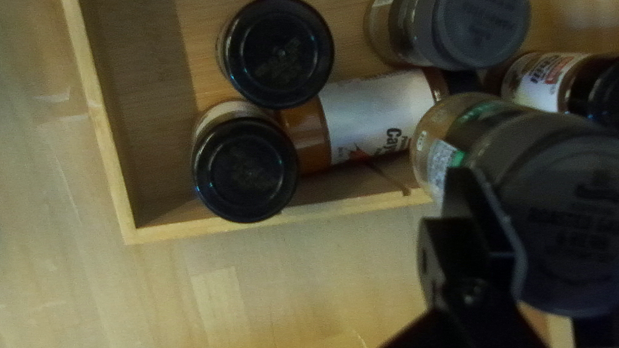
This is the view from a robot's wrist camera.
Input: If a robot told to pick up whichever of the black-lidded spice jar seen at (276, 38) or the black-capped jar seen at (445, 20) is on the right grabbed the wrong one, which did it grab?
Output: The black-lidded spice jar.
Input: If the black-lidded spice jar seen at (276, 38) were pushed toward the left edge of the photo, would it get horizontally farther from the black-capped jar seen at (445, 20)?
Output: Yes.
